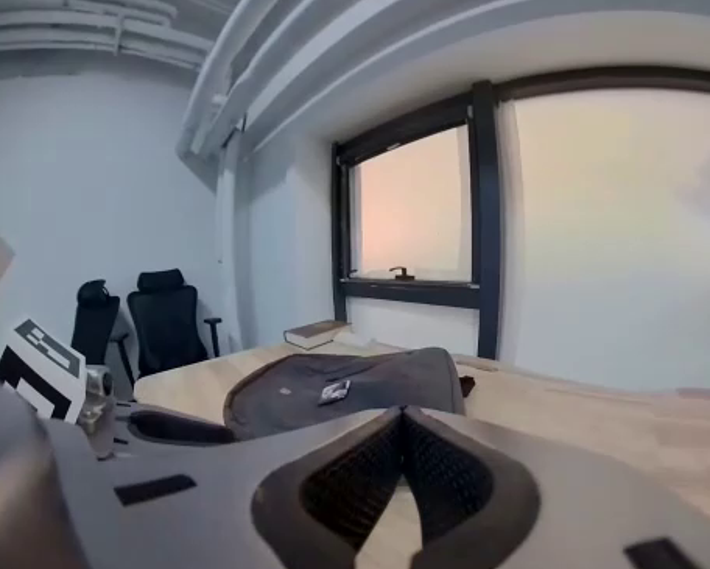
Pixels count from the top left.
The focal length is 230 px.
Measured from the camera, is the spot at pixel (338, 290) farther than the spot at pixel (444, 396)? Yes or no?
yes
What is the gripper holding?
Nothing that can be seen
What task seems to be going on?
The gripper seems to be approaching a dark bag on a table, perhaps to handle it.
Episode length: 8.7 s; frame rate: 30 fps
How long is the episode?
8.7 s
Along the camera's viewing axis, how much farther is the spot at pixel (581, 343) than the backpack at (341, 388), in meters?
The spot at pixel (581, 343) is 0.155 m farther back.
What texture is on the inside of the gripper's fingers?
They have a dark, grid-like ridged texture.
